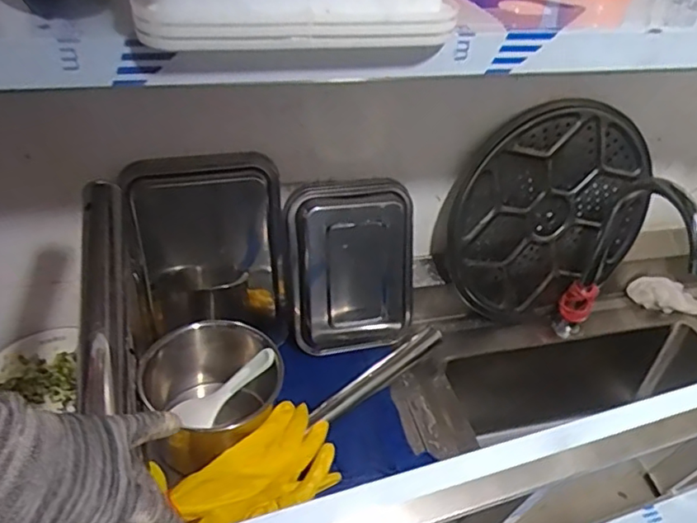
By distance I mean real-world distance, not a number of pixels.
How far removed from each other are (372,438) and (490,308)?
0.340m

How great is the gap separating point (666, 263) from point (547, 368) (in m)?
0.348

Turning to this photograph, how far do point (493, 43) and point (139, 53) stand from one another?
28.0cm

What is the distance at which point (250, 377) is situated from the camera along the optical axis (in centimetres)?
78.5

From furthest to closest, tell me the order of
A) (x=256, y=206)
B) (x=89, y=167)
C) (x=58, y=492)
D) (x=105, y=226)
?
(x=256, y=206) > (x=89, y=167) > (x=105, y=226) > (x=58, y=492)

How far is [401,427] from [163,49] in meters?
0.618

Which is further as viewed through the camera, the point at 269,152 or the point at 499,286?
the point at 499,286

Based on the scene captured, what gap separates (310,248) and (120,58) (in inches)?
19.26

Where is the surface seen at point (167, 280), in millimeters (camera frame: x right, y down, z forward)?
(-332, 35, 1068)

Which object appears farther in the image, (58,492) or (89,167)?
(89,167)

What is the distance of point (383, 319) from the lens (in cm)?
97.2

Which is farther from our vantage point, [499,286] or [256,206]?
[499,286]

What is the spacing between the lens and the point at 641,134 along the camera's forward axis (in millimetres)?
954

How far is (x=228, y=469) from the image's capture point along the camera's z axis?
697 mm

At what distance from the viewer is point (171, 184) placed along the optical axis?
81.8 centimetres

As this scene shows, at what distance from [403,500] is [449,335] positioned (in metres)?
0.622

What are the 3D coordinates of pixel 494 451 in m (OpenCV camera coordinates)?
(0.108, 0.140, 0.431)

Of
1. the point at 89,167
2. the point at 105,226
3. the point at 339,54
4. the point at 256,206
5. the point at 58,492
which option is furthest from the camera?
the point at 256,206

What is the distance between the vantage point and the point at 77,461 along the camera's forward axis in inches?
12.77

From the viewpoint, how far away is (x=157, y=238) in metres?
0.979

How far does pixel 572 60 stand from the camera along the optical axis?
520 millimetres

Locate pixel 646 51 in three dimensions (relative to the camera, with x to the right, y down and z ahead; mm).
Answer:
(270, -190, 530)

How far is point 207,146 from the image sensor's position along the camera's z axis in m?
0.783
